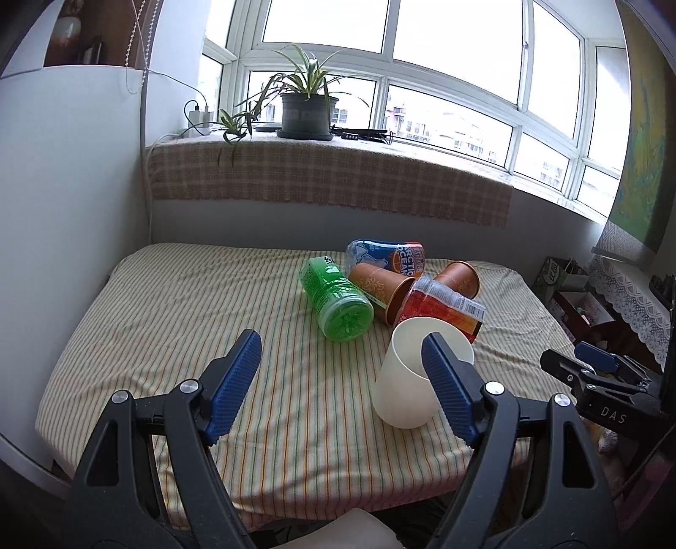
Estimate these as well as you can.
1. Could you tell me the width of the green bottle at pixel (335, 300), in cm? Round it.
6 centimetres.
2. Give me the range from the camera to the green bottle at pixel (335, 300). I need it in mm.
285 millimetres.
